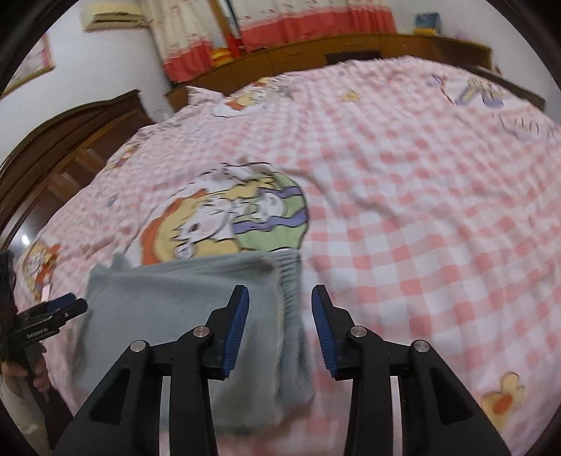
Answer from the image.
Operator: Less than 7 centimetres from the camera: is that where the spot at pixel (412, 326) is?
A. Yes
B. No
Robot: B.
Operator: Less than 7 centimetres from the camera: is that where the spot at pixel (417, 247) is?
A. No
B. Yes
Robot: A.
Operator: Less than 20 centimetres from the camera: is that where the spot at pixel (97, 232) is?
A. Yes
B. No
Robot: B.
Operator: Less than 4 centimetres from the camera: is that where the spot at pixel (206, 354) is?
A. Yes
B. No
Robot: B.
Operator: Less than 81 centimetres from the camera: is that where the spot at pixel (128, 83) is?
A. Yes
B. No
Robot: B.
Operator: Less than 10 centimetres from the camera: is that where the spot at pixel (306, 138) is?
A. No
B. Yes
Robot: A.
